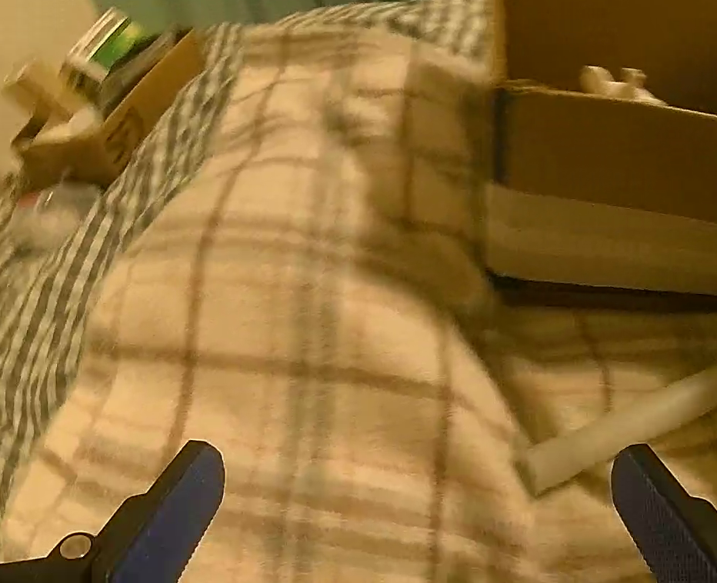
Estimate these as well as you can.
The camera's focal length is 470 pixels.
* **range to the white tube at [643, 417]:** 5.8 in
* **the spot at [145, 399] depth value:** 6.2 in
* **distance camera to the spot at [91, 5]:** 24.1 in
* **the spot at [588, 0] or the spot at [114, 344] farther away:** the spot at [588, 0]
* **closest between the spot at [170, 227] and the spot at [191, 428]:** the spot at [191, 428]
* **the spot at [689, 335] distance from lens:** 6.6 in
